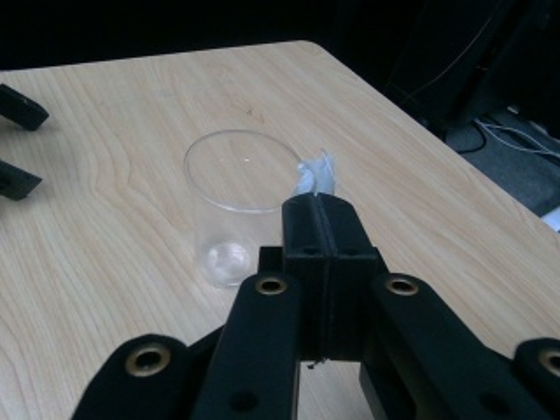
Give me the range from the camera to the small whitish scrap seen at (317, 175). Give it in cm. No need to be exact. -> 14
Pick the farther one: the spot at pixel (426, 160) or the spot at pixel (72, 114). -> spot at pixel (426, 160)
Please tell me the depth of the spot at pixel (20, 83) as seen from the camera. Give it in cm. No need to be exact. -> 38
